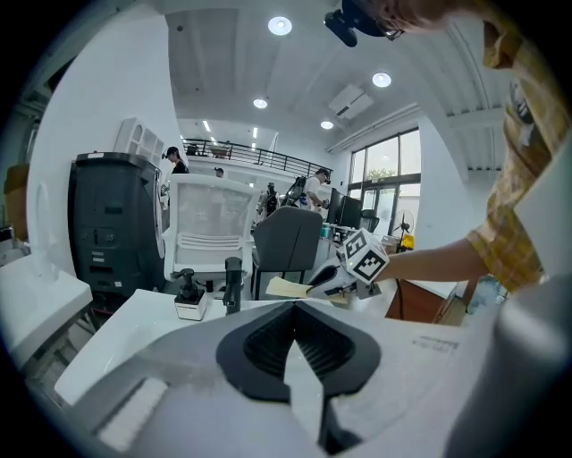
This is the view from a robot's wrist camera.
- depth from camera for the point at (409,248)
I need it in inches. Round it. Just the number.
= 99
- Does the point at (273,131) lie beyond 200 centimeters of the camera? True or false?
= true
